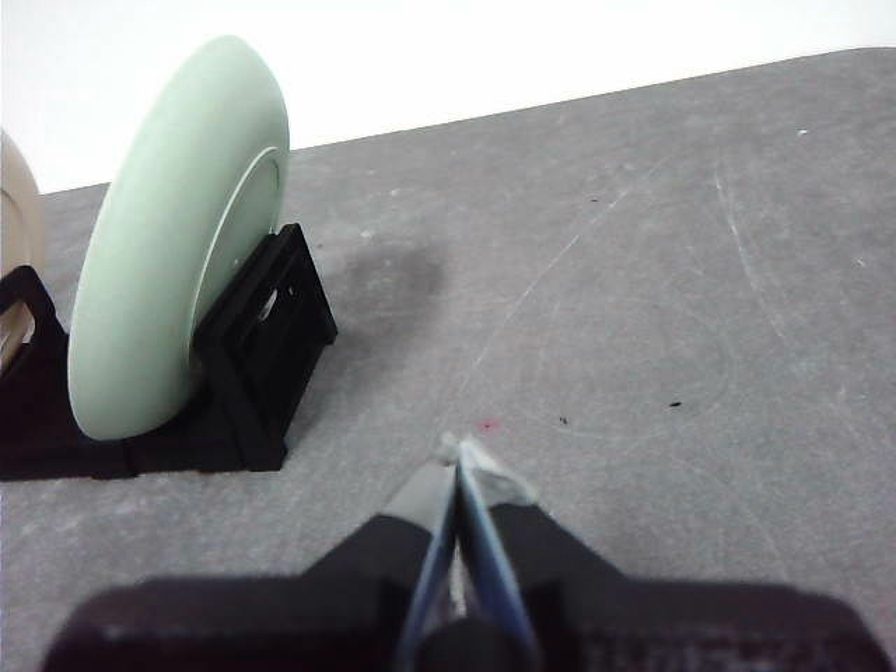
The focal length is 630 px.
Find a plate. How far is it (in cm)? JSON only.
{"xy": [193, 196], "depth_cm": 23.2}
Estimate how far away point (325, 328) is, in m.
0.395
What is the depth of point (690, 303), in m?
0.362
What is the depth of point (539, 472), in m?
0.280
